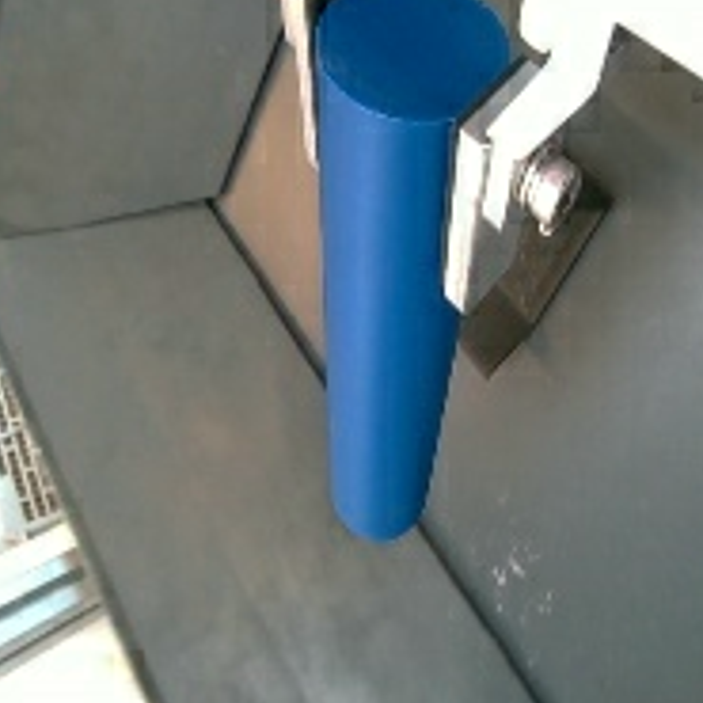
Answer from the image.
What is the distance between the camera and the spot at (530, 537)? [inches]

15.9 in

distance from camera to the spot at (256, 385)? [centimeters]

49.5 cm

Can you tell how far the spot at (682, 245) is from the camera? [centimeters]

32.4 cm

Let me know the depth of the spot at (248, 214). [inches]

20.9 in

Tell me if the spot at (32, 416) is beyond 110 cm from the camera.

no

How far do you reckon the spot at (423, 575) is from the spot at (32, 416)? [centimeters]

33.7 cm

